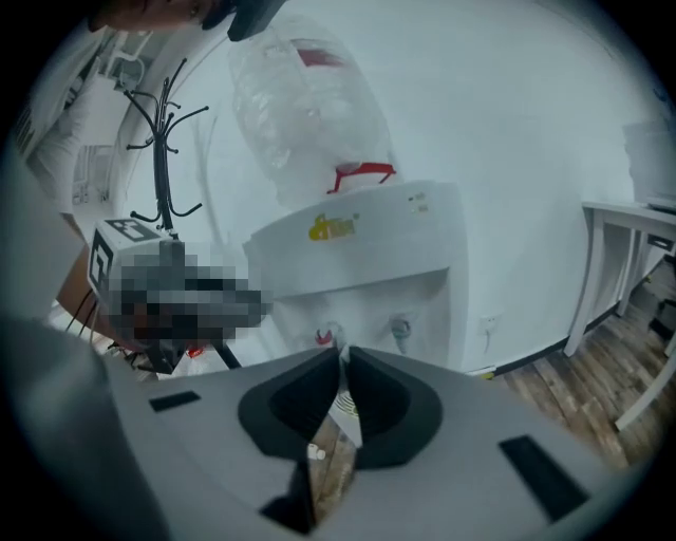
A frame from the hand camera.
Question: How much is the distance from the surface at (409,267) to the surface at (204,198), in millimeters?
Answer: Around 853 mm

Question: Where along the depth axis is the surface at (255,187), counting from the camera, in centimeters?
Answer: Around 48.3 cm

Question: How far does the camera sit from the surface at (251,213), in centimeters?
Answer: Around 51.7 cm

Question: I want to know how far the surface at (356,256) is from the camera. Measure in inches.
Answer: Around 7.4 in

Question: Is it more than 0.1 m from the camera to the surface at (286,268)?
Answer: Yes

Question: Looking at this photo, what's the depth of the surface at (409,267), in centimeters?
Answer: Around 17.7 cm

